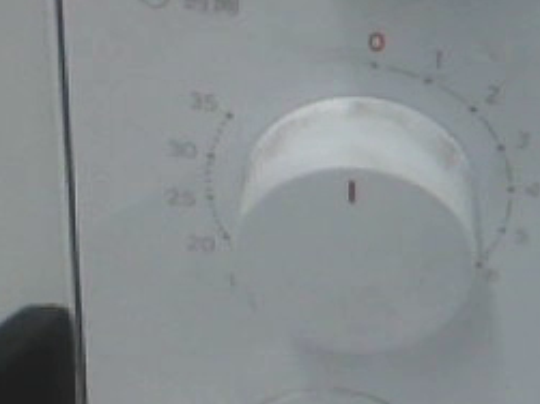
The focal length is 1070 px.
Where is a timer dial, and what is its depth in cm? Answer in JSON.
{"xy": [356, 235], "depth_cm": 15.3}
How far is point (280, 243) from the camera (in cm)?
15.4
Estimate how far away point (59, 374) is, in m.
0.115
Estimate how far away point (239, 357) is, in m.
0.187
